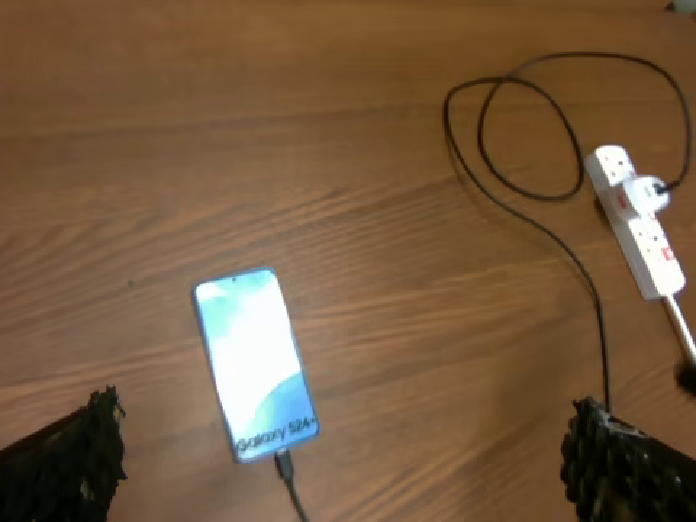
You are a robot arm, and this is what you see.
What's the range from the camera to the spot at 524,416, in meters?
I'd estimate 0.492 meters.
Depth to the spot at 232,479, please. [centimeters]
38.6 centimeters.
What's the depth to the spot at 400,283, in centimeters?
Depth: 49.2 centimeters.
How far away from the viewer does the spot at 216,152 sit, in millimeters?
The camera is 469 millimeters from the spot at 216,152.
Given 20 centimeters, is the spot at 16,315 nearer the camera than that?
no
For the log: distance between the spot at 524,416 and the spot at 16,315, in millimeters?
Approximately 479 millimeters.
